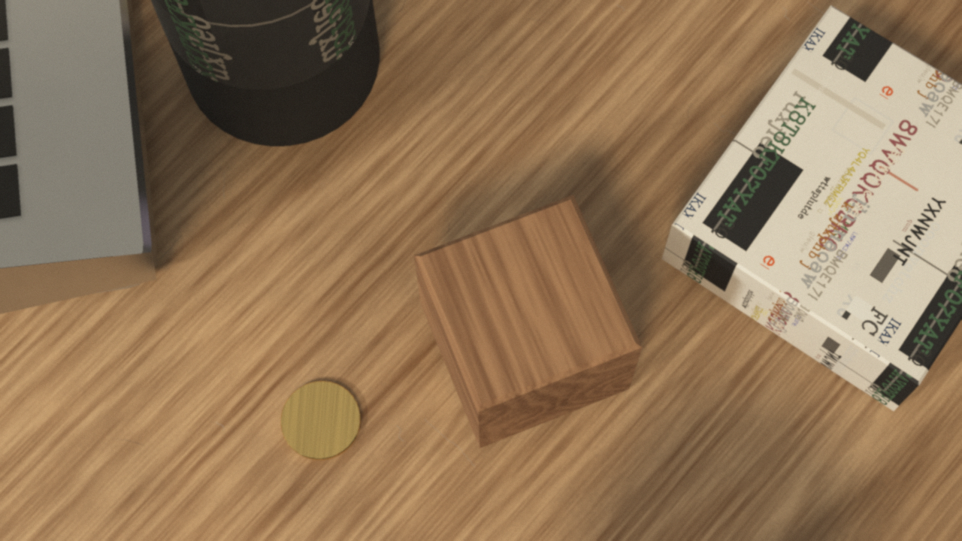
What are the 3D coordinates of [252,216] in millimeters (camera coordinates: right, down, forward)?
(-68, -16, 472)

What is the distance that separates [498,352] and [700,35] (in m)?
0.137

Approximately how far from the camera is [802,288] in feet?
1.417

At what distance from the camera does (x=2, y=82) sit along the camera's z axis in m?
0.473

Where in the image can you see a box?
(841, 210)

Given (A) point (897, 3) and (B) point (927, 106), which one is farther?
(A) point (897, 3)

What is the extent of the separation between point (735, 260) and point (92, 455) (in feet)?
0.614

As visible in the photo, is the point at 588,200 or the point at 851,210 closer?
the point at 851,210

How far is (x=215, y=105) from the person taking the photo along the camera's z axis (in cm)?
46.2

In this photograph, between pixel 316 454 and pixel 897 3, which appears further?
pixel 897 3

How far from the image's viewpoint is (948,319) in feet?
1.406

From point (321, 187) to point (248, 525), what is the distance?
0.335 ft

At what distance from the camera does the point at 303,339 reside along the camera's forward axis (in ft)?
1.508

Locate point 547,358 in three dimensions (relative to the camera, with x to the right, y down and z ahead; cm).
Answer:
(1.7, 2.3, 41.0)

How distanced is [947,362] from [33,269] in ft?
0.869

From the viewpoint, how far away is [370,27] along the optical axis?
45.8 centimetres

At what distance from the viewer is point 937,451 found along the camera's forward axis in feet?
1.468

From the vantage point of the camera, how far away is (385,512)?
443 mm
